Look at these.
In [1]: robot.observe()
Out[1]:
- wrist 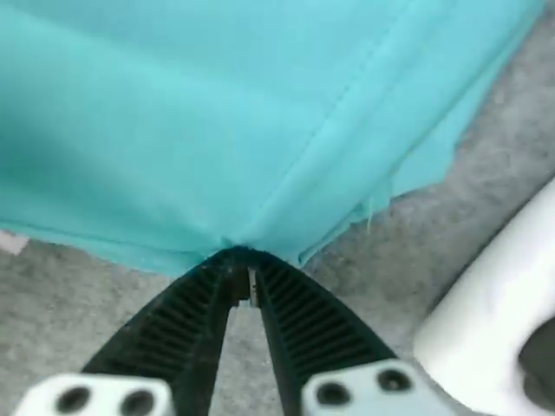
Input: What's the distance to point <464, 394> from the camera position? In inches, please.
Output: roughly 4.6 inches
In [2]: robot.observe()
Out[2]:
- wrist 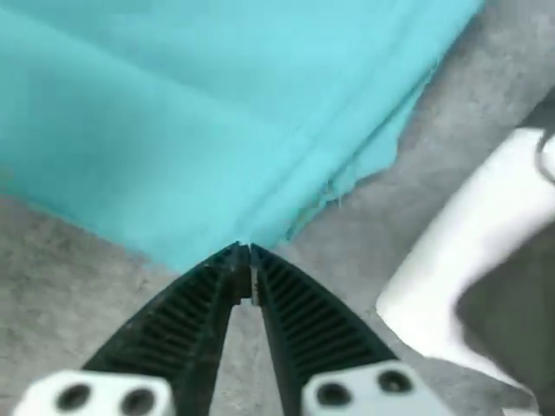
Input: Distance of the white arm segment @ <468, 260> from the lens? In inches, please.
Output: roughly 5.6 inches
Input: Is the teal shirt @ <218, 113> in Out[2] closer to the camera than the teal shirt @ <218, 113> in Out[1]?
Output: no
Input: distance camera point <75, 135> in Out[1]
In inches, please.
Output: roughly 4.3 inches
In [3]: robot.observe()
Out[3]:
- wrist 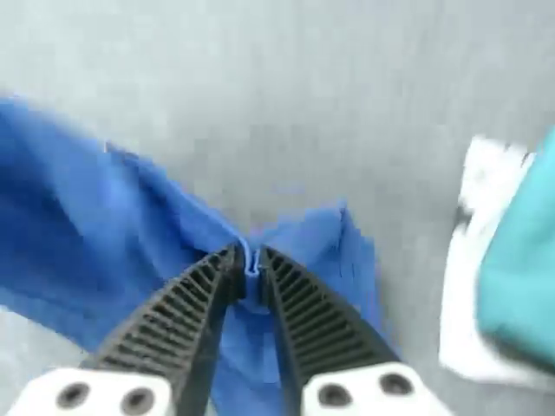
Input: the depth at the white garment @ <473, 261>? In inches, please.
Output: roughly 10.4 inches
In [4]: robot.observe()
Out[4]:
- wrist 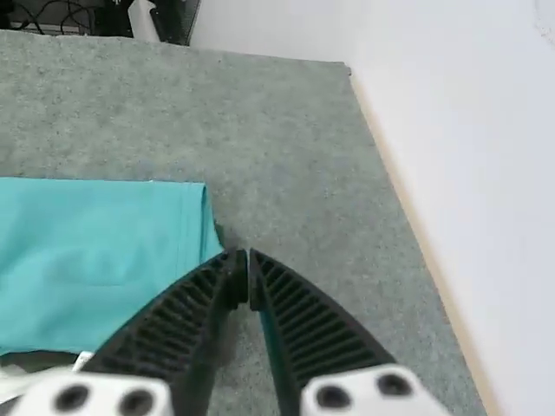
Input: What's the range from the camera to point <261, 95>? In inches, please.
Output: roughly 18.5 inches
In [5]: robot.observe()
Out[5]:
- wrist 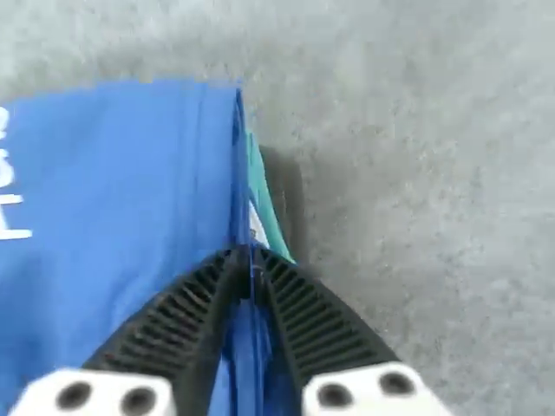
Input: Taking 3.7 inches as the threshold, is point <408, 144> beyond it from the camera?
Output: yes
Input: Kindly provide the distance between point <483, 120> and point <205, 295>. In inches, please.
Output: roughly 6.7 inches
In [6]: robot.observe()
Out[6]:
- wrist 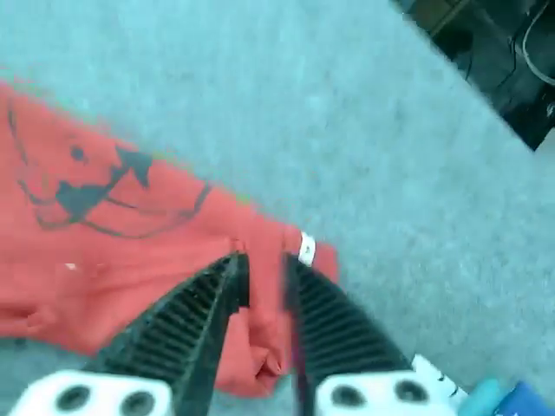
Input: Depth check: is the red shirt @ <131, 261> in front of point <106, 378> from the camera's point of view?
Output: no
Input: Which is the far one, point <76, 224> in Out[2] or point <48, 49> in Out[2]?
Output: point <76, 224> in Out[2]
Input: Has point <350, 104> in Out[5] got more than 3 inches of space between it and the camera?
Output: yes
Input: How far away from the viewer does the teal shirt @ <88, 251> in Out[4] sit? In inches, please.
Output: roughly 11.7 inches
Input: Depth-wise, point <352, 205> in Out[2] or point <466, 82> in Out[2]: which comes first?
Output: point <466, 82> in Out[2]
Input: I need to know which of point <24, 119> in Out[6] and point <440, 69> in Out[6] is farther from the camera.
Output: point <440, 69> in Out[6]
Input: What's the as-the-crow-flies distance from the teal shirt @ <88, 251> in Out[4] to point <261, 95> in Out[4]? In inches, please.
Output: roughly 10.6 inches
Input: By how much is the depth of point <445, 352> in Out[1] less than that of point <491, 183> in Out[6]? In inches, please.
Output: 7.9 inches
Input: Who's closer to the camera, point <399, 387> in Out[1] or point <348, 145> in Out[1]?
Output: point <399, 387> in Out[1]
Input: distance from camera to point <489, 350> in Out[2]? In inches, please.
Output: roughly 5.7 inches
